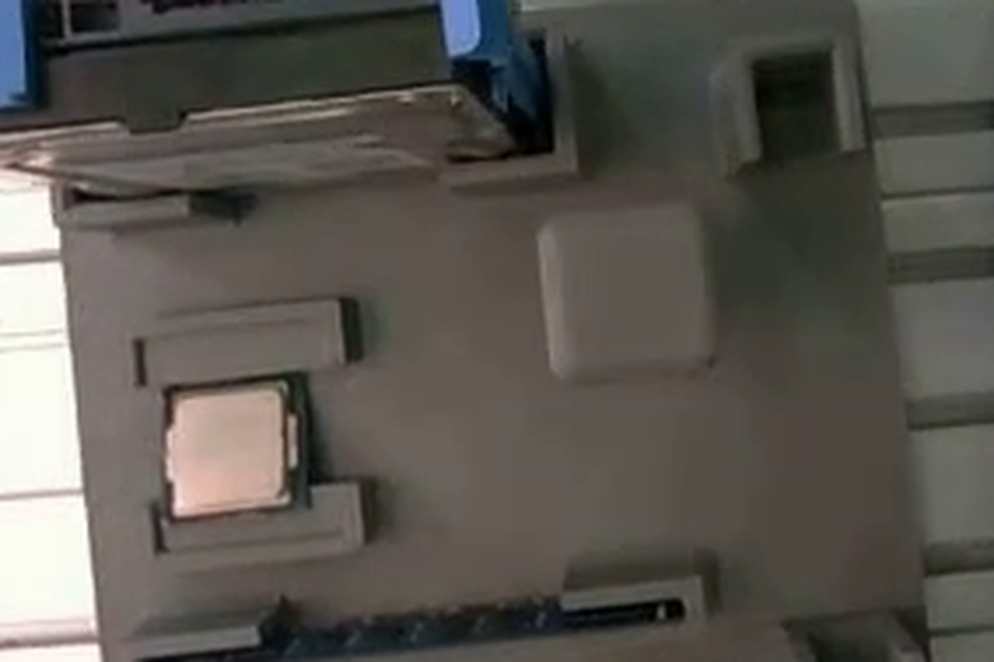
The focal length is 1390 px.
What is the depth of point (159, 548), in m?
0.353
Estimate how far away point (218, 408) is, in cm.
35.9
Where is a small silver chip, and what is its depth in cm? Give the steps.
Location: (229, 439)
Edges: (167, 456), (293, 444)
Size in the image = sqrt((293 - 167)^2 + (456 - 444)^2) = 127 px
Real size ≈ 3.2 cm
Distance = focal length * real size / size in the image = 1390 * 3.2 / 127 = 35.0 cm
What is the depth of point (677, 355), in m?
0.232
